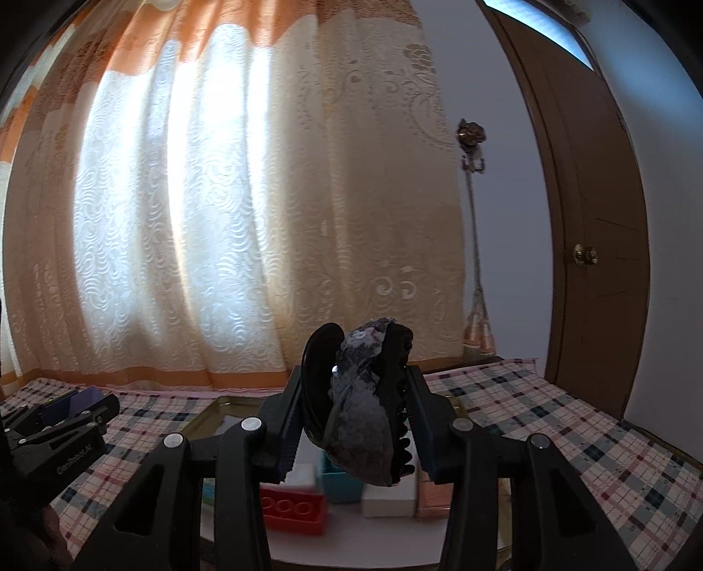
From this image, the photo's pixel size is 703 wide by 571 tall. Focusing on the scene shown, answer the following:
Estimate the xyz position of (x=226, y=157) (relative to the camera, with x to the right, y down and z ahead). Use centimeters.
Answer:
(-19.6, -22.4, 33.7)

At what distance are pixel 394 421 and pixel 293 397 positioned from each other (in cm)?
3.8

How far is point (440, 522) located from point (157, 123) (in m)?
0.650

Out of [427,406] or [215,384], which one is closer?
[427,406]

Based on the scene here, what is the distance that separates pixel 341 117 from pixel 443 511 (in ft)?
1.612

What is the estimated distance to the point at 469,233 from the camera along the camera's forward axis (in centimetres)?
48.8

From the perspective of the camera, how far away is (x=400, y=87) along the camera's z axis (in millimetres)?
340

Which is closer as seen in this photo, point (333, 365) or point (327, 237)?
point (333, 365)

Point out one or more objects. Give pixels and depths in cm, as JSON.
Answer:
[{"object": "white box", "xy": [389, 499], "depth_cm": 16.2}, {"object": "red brick", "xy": [292, 510], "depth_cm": 15.8}]

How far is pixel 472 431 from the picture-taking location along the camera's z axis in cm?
7.1

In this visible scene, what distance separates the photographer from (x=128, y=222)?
0.337m

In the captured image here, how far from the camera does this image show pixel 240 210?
0.356 meters

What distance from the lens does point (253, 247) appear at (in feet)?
1.231

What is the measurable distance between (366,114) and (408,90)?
9.7cm

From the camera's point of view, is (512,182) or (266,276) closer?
(266,276)

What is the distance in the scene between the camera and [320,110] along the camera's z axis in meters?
0.340

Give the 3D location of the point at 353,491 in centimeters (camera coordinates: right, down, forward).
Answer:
(-0.1, 15.2, 18.0)

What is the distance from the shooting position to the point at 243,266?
0.372 m
